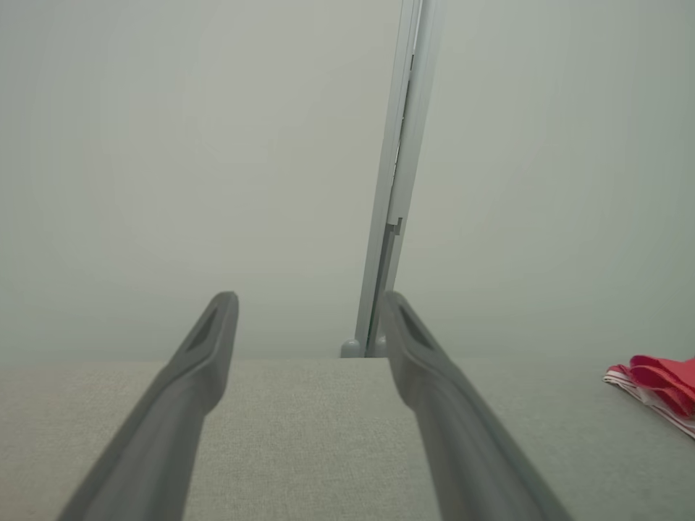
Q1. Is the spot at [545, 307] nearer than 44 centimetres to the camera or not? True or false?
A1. false

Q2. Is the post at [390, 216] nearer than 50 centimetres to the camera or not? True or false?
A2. false

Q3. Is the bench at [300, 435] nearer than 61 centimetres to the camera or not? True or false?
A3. true

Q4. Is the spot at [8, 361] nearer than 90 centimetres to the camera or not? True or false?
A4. true

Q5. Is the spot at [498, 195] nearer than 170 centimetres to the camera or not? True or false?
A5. true

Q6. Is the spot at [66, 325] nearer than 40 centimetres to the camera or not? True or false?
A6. false

